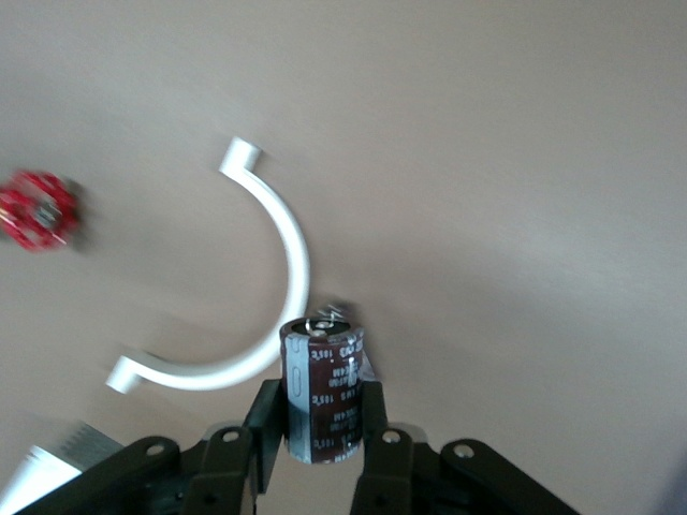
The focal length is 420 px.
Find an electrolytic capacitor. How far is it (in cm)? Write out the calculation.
Position in the image: (322, 392)
Edges: (322, 317), (322, 462)
Apparent span = 462 - 317 = 145 px
Real span ~ 5.1 cm
Distance from the camera = focal length * real span / apparent span = 420 * 5.1 / 145 = 14.8 cm
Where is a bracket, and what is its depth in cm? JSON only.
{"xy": [300, 273], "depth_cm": 28.4}
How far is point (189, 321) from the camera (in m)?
0.31
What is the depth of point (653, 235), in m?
0.31
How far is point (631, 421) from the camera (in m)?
0.34
